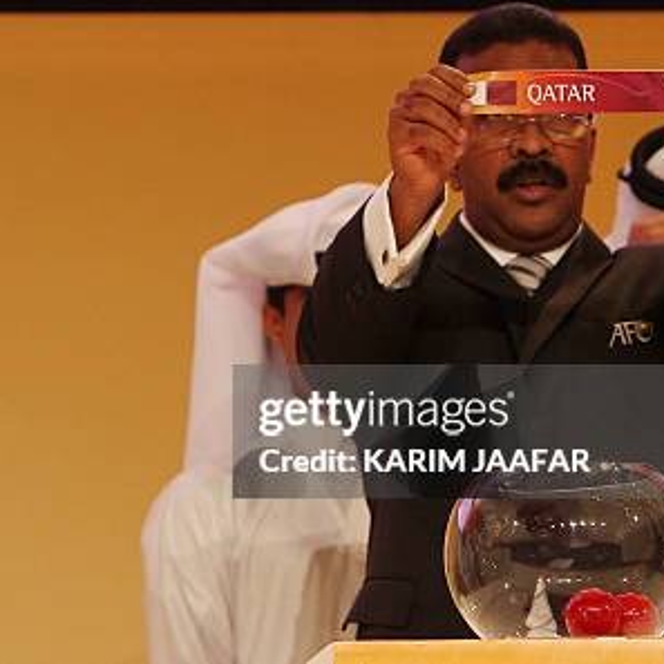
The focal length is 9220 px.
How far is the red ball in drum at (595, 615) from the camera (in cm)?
976.0
